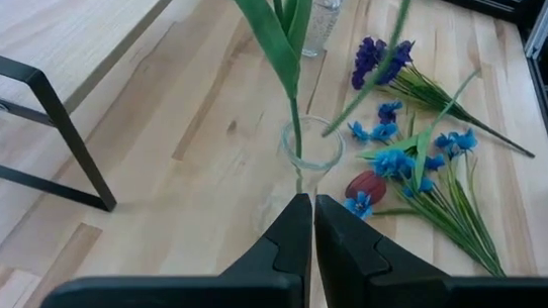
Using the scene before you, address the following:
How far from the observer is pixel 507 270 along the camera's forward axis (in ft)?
1.076

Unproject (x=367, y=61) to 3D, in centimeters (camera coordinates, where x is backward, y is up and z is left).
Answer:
(-41.2, 11.9, -11.9)

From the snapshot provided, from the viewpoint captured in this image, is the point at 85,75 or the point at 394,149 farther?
the point at 394,149

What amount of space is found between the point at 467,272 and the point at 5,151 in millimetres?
479

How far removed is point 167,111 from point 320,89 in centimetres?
18.6

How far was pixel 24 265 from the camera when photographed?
0.285m

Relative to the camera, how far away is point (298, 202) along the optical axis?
3.85 inches

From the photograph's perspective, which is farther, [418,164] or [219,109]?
[219,109]

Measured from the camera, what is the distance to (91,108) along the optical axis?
364mm

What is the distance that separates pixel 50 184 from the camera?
317 millimetres

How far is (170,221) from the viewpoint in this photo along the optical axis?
1.038 ft

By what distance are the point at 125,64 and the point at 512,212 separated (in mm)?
484

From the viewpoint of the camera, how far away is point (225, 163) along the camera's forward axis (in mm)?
352

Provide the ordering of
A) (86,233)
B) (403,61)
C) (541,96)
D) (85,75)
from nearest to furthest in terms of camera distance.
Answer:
(85,75)
(86,233)
(403,61)
(541,96)

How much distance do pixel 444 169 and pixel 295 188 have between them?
0.179 meters

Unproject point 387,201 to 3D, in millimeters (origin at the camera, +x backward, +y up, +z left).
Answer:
(-350, -51, -123)

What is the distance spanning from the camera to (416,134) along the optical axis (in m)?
0.395
